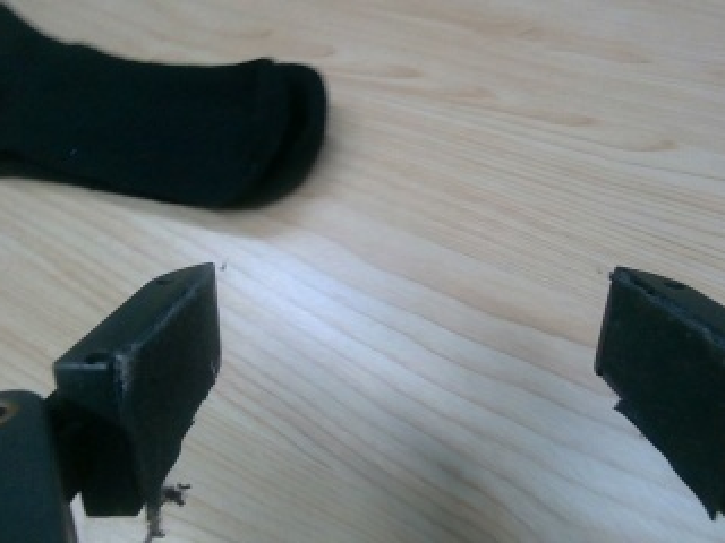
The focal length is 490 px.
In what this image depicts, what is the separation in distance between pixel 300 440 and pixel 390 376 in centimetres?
3.3

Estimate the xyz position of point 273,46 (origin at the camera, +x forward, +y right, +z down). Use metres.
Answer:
(0.267, -0.049, -0.123)

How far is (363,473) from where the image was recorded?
13.6 centimetres

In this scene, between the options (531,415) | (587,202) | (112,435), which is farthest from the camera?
(587,202)

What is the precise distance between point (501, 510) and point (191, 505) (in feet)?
0.274

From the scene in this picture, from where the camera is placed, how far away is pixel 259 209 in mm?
196

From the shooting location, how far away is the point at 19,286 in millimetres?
181

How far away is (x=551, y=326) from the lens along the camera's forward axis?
0.160 metres

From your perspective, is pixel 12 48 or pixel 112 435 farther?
pixel 12 48

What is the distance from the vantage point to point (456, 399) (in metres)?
0.147

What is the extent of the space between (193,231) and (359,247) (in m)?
0.065

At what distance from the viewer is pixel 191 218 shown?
0.196 meters

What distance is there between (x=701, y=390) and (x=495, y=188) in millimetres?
134

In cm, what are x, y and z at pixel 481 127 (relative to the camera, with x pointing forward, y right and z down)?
(21.9, 5.3, -6.4)

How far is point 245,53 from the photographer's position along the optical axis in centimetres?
26.5

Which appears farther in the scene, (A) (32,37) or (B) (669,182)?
(A) (32,37)

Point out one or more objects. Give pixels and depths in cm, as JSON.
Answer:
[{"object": "sock", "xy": [109, 107], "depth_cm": 21.8}]

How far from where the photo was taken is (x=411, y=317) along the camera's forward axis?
164mm
